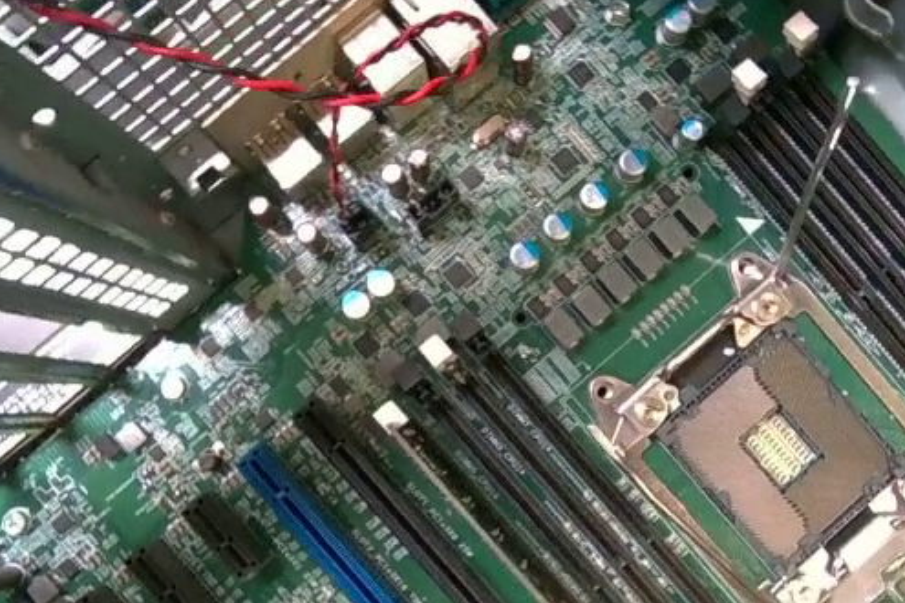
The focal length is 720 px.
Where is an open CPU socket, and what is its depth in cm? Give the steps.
Location: (774, 444)
Opposite edges: (684, 536), (876, 369)
Span in the image = √((876 - 684)² + (536 - 369)²) = 254 px
Actual span ≈ 7.7 cm
Distance = focal length × actual span / span in the image = 720 × 7.7 / 254 = 21.8 cm
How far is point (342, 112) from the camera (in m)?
0.196
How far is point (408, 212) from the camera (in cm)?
20.3
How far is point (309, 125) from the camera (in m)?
0.199
